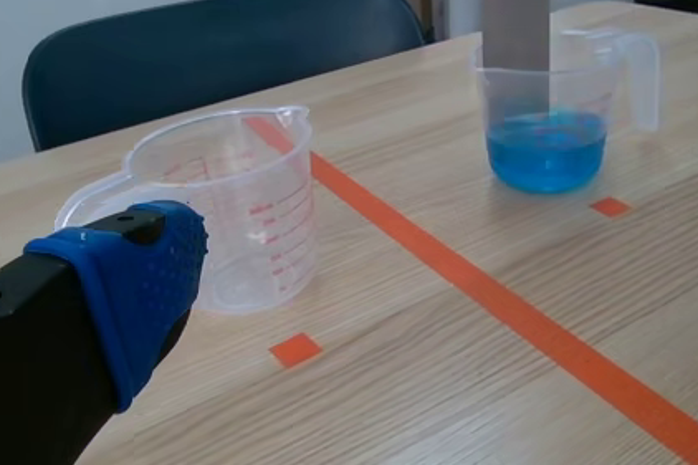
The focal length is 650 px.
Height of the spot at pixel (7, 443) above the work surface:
0.154 meters
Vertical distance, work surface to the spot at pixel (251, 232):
0.055 meters
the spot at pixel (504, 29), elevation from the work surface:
0.108 meters
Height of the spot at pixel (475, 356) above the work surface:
0.000 meters
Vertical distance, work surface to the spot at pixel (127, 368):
0.146 meters
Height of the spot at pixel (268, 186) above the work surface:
0.077 meters
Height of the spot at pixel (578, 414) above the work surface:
0.000 meters
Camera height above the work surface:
0.206 meters
